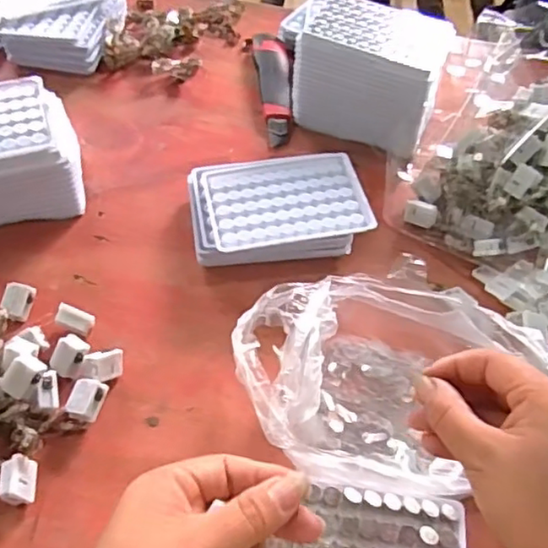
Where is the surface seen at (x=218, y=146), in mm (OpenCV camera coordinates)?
(-55, -125, 616)

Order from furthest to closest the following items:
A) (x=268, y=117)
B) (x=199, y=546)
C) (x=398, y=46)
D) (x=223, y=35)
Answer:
1. (x=223, y=35)
2. (x=268, y=117)
3. (x=398, y=46)
4. (x=199, y=546)

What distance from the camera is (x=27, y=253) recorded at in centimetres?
52.4

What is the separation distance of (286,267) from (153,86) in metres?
0.277

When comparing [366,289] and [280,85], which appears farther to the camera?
[280,85]

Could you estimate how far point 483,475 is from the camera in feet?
0.995

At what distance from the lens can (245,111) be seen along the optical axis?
25.63 inches

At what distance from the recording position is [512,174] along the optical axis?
53.8 cm

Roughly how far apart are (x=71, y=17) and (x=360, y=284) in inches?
18.13

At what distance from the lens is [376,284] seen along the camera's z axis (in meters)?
0.456

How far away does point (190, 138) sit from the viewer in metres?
0.624

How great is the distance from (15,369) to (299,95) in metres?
0.378

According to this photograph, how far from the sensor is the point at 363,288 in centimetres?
46.0

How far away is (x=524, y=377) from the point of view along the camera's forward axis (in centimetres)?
31.5

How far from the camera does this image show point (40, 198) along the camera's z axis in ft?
1.710

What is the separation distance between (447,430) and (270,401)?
0.383ft

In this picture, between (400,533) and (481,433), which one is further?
(400,533)

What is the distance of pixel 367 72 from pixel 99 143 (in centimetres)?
26.5

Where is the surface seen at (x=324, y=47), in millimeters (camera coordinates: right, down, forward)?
(46, -207, 577)

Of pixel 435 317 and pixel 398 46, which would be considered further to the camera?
pixel 398 46

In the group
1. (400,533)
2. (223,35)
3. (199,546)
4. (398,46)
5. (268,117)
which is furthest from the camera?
(223,35)

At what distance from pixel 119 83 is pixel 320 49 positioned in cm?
23.0

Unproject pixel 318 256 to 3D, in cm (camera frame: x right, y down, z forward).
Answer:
(3.8, -1.5, 53.6)
